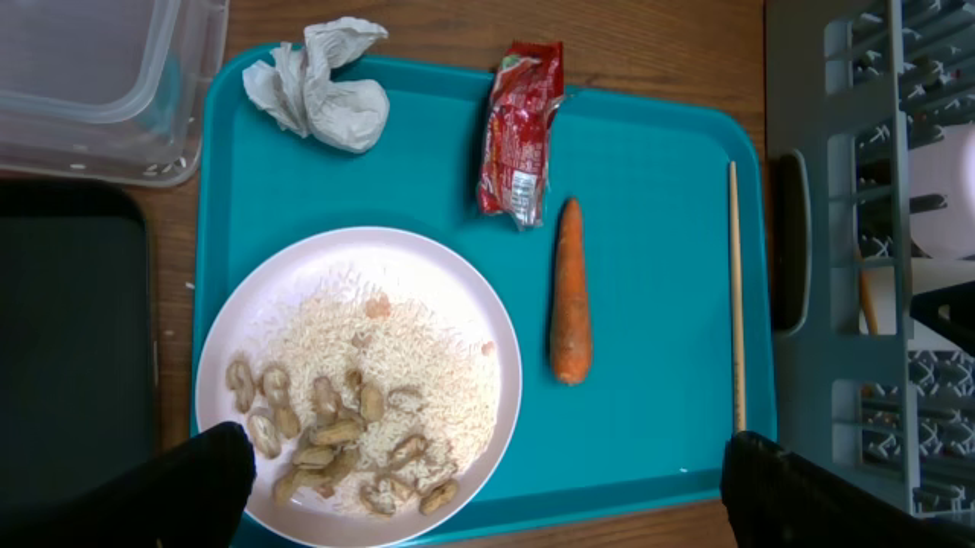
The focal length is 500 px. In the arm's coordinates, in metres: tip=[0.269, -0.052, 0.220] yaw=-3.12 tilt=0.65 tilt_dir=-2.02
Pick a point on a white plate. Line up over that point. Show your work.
White plate: pixel (401, 261)
Going straight down, the gripper lands at: (367, 369)
Offset right in the image ≈ 0.018 m
Offset up in the image ≈ 0.067 m
Image right, in the arm's axes = (cos(yaw), sin(yaw)) = (cos(-3.12), sin(-3.12)) = (-1.000, -0.022)
Image up, in the arm's axes = (-sin(yaw), cos(yaw)) = (0.022, -1.000)
Move = offset right * image right + offset up * image up = 0.018 * (-1.000, -0.022) + 0.067 * (0.022, -1.000) = (-0.017, -0.067) m
New position = tip + move = (0.269, -0.052) + (-0.017, -0.067) = (0.252, -0.119) m
Distance to move = sqrt((-0.017)^2 + (-0.067)^2) = 0.069 m
Lined up before the move (within 0.02 m)? 0.069 >= 0.02, so no
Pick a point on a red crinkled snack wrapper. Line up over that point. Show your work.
Red crinkled snack wrapper: pixel (529, 86)
Going straight down, the gripper lands at: (367, 369)
Offset right in the image ≈ 0.099 m
Offset up in the image ≈ 0.191 m
Image right, in the arm's axes = (cos(yaw), sin(yaw)) = (cos(-3.12), sin(-3.12)) = (-1.000, -0.022)
Image up, in the arm's axes = (-sin(yaw), cos(yaw)) = (0.022, -1.000)
Move = offset right * image right + offset up * image up = 0.099 * (-1.000, -0.022) + 0.191 * (0.022, -1.000) = (-0.095, -0.193) m
New position = tip + move = (0.269, -0.052) + (-0.095, -0.193) = (0.174, -0.245) m
Distance to move = sqrt((-0.095)^2 + (-0.193)^2) = 0.215 m
Lined up before the move (within 0.02 m)? 0.215 >= 0.02, so no
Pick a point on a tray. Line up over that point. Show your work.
Tray: pixel (620, 436)
Going straight down, the gripper lands at: (367, 369)
Offset right in the image ≈ 0.185 m
Offset up in the image ≈ -0.051 m
Image right, in the arm's axes = (cos(yaw), sin(yaw)) = (cos(-3.12), sin(-3.12)) = (-1.000, -0.022)
Image up, in the arm's axes = (-sin(yaw), cos(yaw)) = (0.022, -1.000)
Move = offset right * image right + offset up * image up = 0.185 * (-1.000, -0.022) + (-0.051) * (0.022, -1.000) = (-0.186, 0.047) m
New position = tip + move = (0.269, -0.052) + (-0.186, 0.047) = (0.083, -0.005) m
Distance to move = sqrt((-0.186)^2 + 0.047^2) = 0.192 m
Lined up before the move (within 0.02 m)? 0.192 >= 0.02, so no
